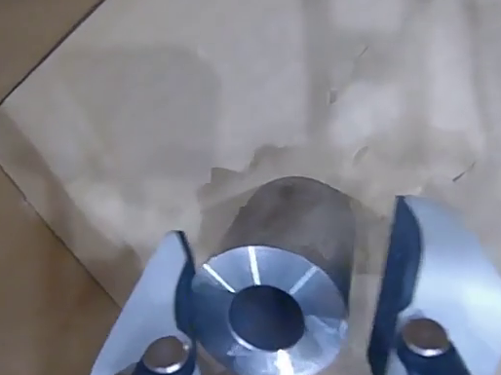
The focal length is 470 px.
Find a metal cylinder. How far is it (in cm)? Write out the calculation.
Location: (279, 305)
Edges: (198, 272), (350, 285)
Size in the image = √((350 - 198)² + (285 - 272)²) = 153 px
Physical size ≈ 3.6 cm
Distance from the camera = focal length × physical size / size in the image = 470 × 3.6 / 153 = 11.1 cm
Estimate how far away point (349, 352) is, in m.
0.177
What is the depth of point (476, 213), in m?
0.149
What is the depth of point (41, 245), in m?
0.171
